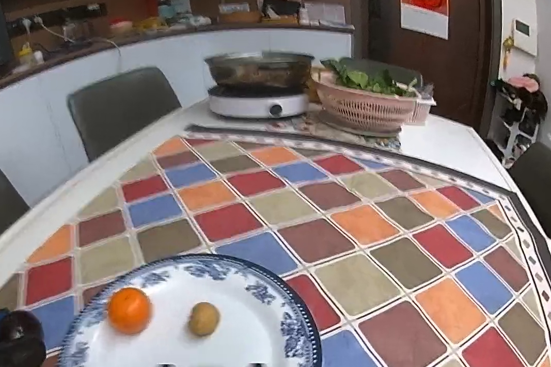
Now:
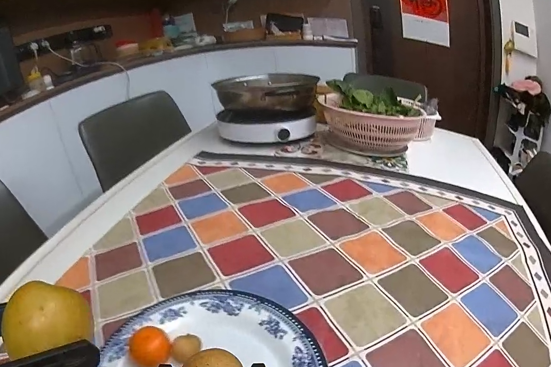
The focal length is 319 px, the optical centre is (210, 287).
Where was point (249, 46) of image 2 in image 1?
[244, 28]
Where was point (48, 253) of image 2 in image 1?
[30, 222]
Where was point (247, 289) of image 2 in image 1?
[234, 254]
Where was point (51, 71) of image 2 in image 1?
[43, 47]
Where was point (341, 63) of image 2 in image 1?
[337, 48]
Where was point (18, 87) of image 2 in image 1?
[8, 62]
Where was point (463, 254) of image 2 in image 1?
[457, 232]
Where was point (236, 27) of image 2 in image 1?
[232, 9]
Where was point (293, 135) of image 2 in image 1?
[285, 111]
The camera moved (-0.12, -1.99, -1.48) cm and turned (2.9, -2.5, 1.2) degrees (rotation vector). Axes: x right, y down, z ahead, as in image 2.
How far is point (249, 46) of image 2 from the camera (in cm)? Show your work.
Same point in image 1: (244, 28)
Lens distortion: too large to triangulate
Depth ≈ 144.7 cm
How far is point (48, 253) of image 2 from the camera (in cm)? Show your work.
Same point in image 1: (30, 222)
Lens distortion: too large to triangulate
Depth ≈ 49.1 cm
